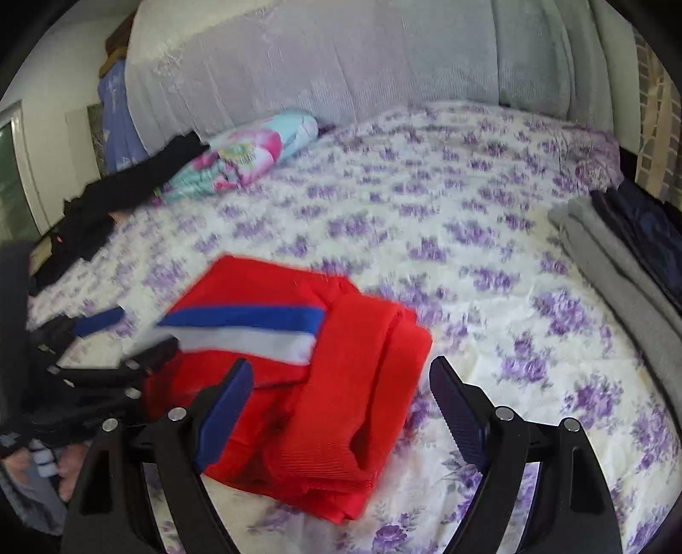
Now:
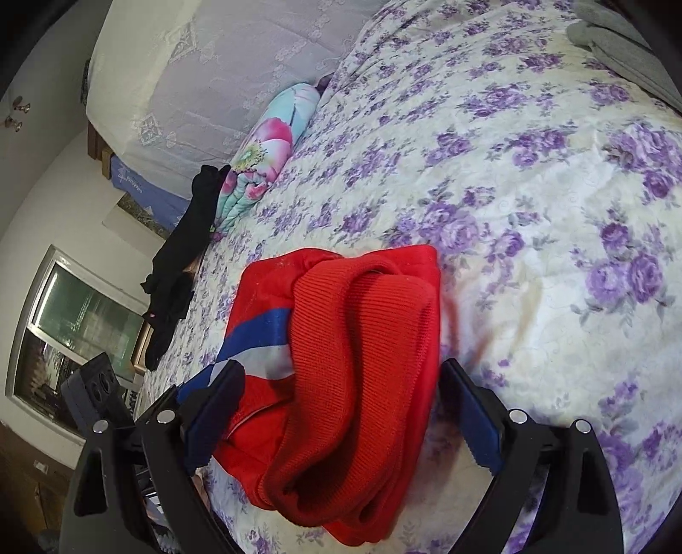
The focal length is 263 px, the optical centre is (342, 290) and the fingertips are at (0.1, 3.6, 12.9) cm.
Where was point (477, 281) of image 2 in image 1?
[436, 343]
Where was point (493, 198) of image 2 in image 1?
[455, 300]
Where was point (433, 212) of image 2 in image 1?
[410, 291]
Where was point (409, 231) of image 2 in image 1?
[389, 297]
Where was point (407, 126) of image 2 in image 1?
[398, 217]
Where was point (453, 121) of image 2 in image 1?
[437, 234]
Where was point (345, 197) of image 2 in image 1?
[326, 243]
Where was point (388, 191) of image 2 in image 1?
[373, 261]
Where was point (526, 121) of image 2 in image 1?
[489, 260]
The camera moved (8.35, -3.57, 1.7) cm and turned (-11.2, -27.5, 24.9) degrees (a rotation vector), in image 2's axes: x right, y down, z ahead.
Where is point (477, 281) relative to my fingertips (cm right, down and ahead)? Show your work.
Same point in image 1: (436, 343)
Lens distortion: small
With the camera's turn undone = (436, 343) rotated by (11.2, 27.5, -24.9) degrees = (629, 205)
Disparity in x = 629 − 477 = 152 px
Pixels from centre = 629 − 342 = 287 px
Depth = (focal length × move right − pixels from centre × move ahead) ÷ disparity = (263 × 8.35 − 287 × 1.7) ÷ 152 = (2196.05 − 487.9) ÷ 152 = 1708.15 ÷ 152 = 11.2 cm
Right of the camera ≈ 6.3 cm
Down from the camera ≈ -0.5 cm
From the fingertips = (right, down, depth) − fingertips = (6.3, -0.5, 11.2) − (0.1, 3.6, 12.9) = (6.2, -4.1, -1.7) cm
Between the fingers? no
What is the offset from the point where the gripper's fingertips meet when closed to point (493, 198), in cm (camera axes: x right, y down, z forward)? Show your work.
Same point in image 1: (455, 300)
Lens distortion: too large to triangulate
Depth by eye ≈ 12.2 cm
Right of the camera ≈ 8.4 cm
Down from the camera ≈ -5.1 cm
From the fingertips = (right, down, depth) − fingertips = (8.4, -5.1, 12.2) − (0.1, 3.6, 12.9) = (8.3, -8.7, -0.7) cm
Between the fingers? no
